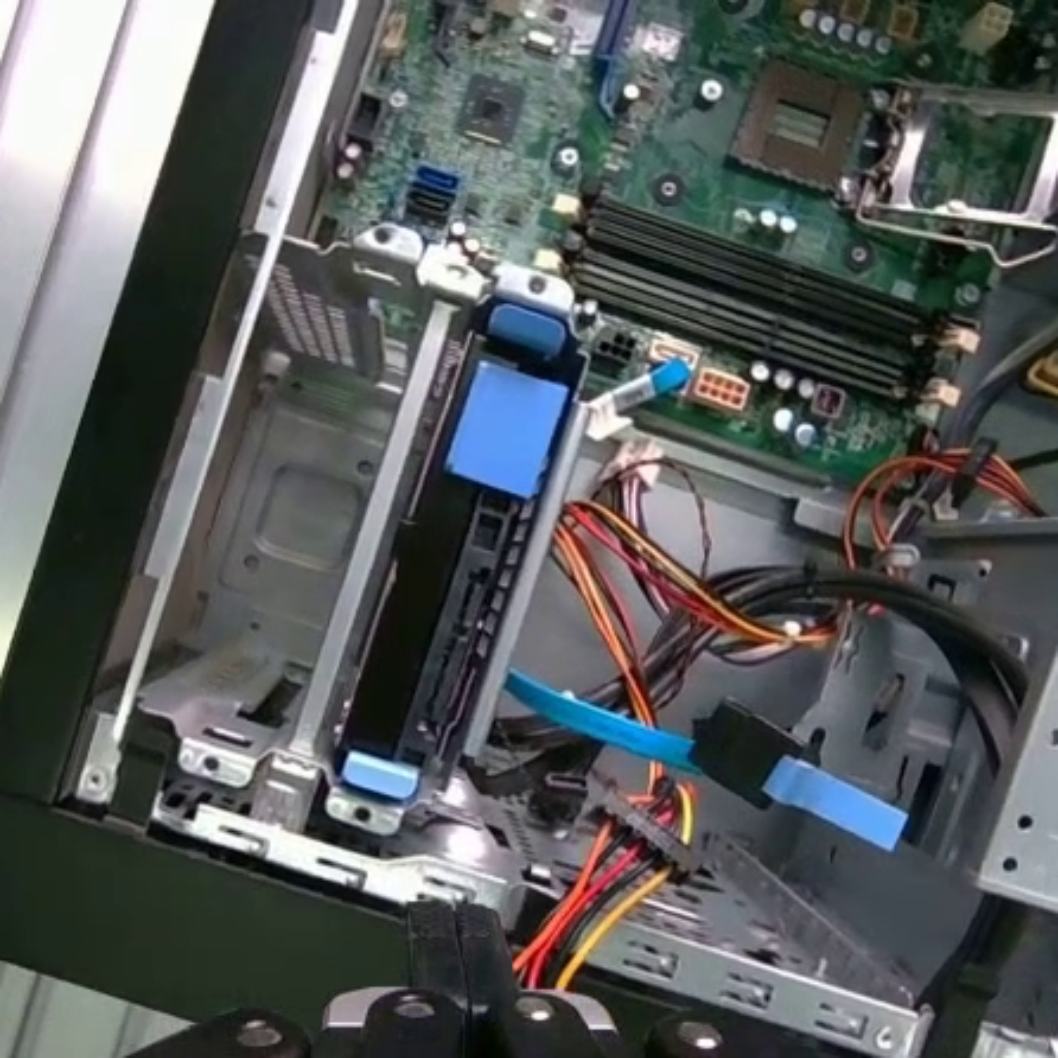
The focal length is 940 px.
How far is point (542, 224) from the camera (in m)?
0.35
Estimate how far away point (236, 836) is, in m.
0.20
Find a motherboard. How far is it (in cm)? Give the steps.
Position in the image: (686, 155)
Edge pixels: (435, 240), (1054, 240)
Size in pixels = 1054 - 435 = 619 px
Physical size: about 21.8 cm
Depth = focal length * physical size / size in pixels = 940 * 21.8 / 619 = 33.1 cm
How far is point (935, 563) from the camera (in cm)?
32.7
